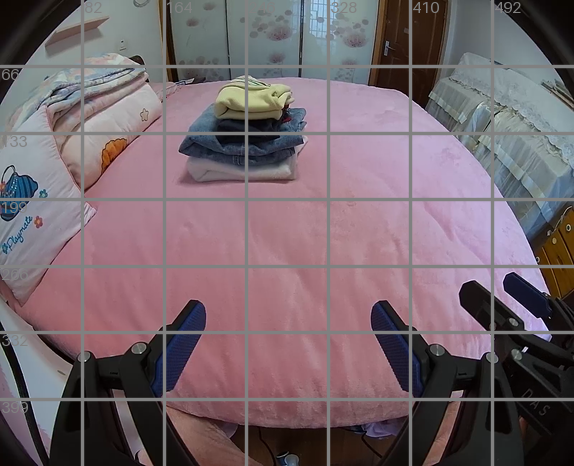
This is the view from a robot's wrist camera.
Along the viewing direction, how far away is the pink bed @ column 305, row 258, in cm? Approximately 35.0 cm
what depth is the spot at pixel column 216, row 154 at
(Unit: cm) Approximately 42.7 cm
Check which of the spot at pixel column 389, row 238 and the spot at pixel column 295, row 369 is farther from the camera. The spot at pixel column 389, row 238
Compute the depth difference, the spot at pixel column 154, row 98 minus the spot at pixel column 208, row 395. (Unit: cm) Approximately 47.5 cm
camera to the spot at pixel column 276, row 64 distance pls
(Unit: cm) Approximately 155.0 cm
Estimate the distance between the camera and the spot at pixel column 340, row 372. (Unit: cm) Approximately 24.3 cm
